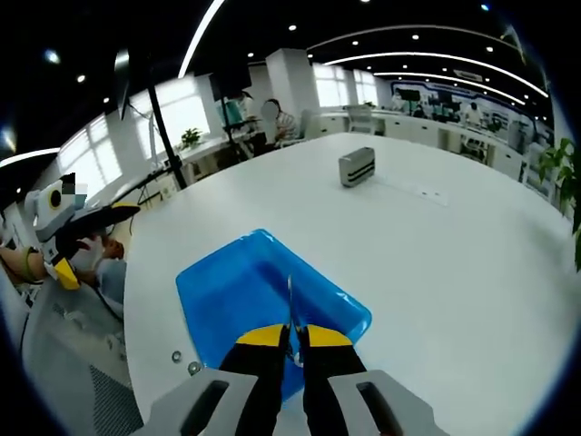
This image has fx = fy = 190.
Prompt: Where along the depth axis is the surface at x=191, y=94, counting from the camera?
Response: I'd say 287 centimeters.

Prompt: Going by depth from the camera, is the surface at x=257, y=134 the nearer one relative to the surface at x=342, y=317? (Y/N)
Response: N

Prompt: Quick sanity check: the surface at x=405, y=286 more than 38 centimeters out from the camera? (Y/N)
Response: N

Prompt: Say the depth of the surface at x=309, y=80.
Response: Estimated at 313 centimeters.

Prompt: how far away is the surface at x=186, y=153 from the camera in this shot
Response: It's 211 centimeters away.

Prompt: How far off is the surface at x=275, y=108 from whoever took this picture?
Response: Roughly 173 centimeters from the viewpoint.

